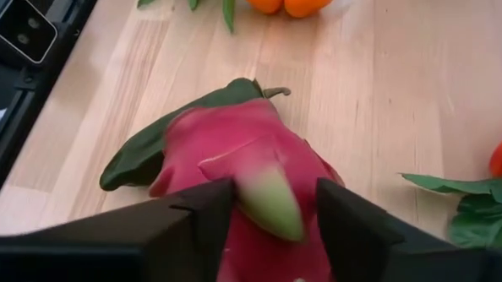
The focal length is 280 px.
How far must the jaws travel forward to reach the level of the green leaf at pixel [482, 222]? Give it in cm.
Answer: To be level with the green leaf at pixel [482, 222], the gripper must still advance 4.8 cm.
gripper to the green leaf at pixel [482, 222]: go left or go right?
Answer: The side of the gripper that the green leaf at pixel [482, 222] is on is the right.
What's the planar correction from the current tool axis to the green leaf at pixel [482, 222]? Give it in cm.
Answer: The alignment correction needed for the green leaf at pixel [482, 222] in gripper coordinates is 13.8 cm right and 4.5 cm down.
